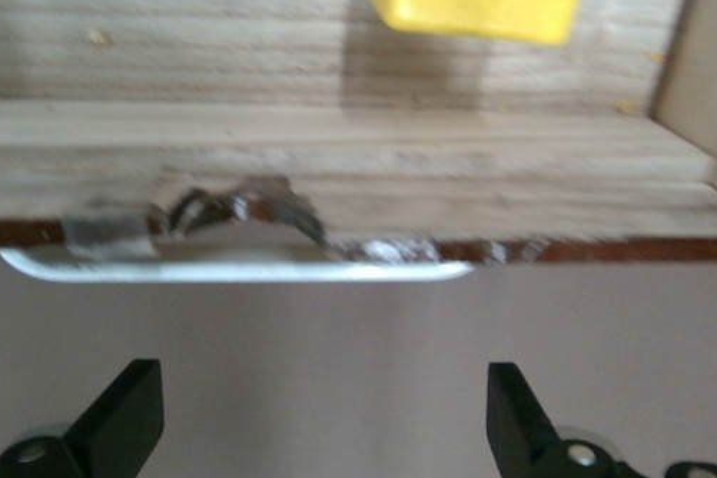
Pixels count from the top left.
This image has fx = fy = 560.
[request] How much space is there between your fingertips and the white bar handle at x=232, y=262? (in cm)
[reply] Approximately 5 cm.
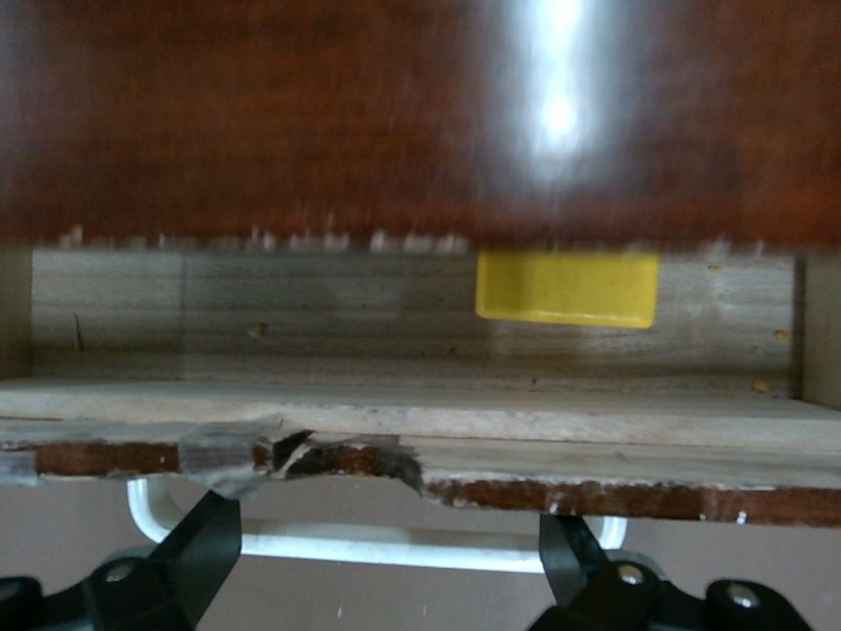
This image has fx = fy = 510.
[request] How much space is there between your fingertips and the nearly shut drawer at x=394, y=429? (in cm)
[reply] Approximately 6 cm.
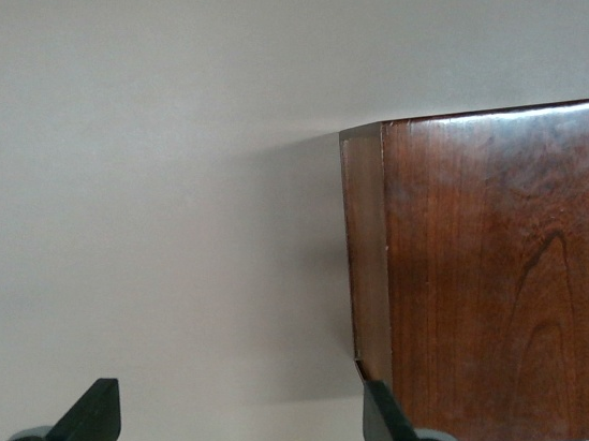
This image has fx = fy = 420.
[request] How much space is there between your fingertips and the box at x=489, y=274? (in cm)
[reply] Approximately 31 cm.
